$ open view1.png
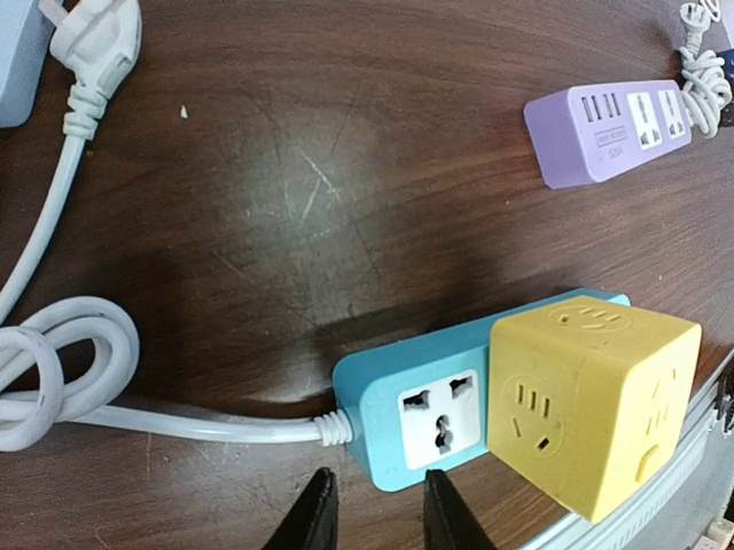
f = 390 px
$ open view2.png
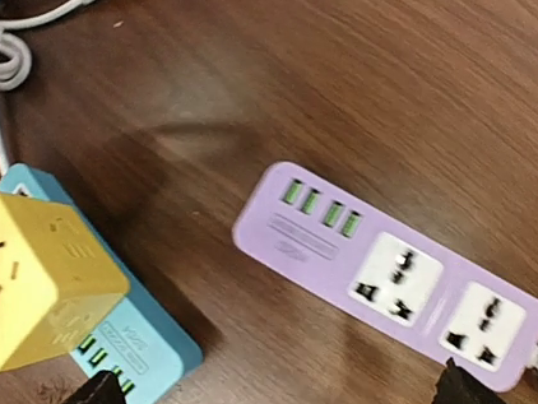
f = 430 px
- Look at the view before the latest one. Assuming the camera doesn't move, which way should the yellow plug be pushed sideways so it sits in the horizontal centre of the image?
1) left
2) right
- 1
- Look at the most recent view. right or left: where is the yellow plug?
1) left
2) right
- 1
